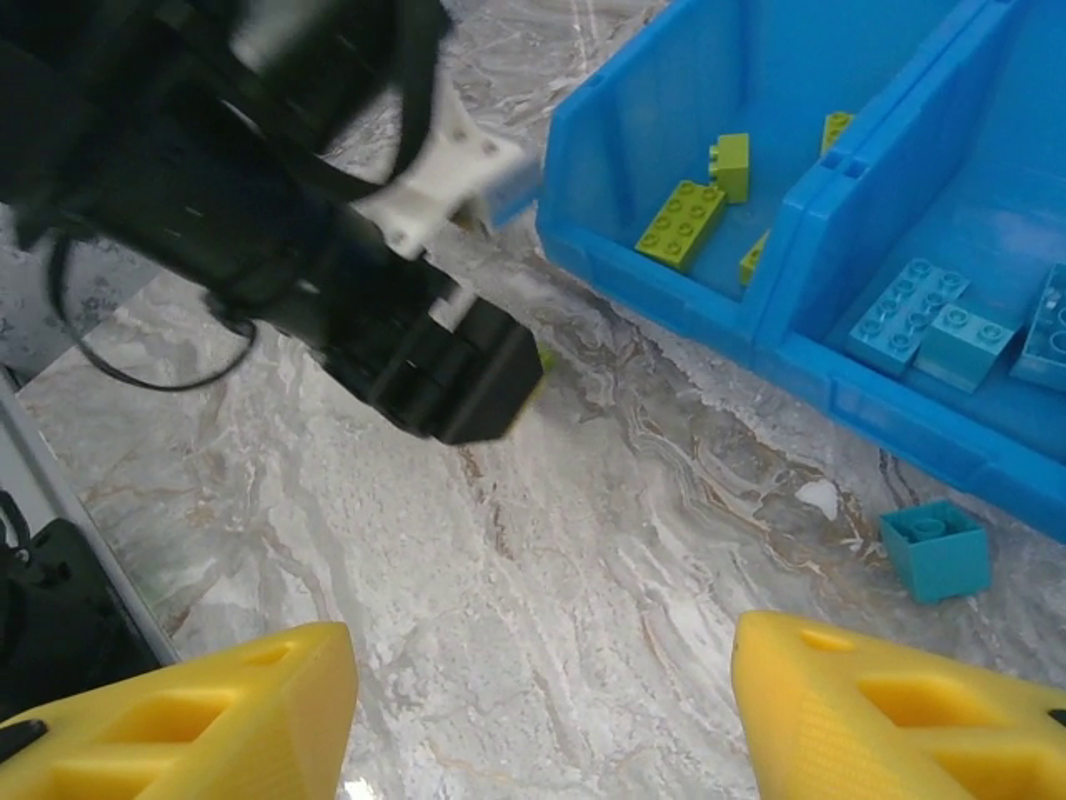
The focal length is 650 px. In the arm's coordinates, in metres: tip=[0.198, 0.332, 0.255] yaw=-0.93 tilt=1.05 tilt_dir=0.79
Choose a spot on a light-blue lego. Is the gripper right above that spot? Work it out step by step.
Light-blue lego: pixel (938, 549)
Where the gripper would land: (673, 767)
Gap right in the image ≈ 0.125 m
Gap up in the image ≈ 0.075 m
Image right, in the arm's axes = (cos(yaw), sin(yaw)) = (cos(-0.93), sin(-0.93)) = (0.598, -0.802)
Image up, in the arm's axes = (-sin(yaw), cos(yaw)) = (0.802, 0.598)
Move = gap right * image right + gap up * image up = 0.125 * (0.598, -0.802) + 0.075 * (0.802, 0.598) = (0.135, -0.055) m
Goal = tip + move = (0.198, 0.332) + (0.135, -0.055) = (0.333, 0.277) m
Length of the move = sqrt(0.135^2 + (-0.055)^2) = 0.146 m
Lined up (within 0.02 m)? 0.146 >= 0.02, so no
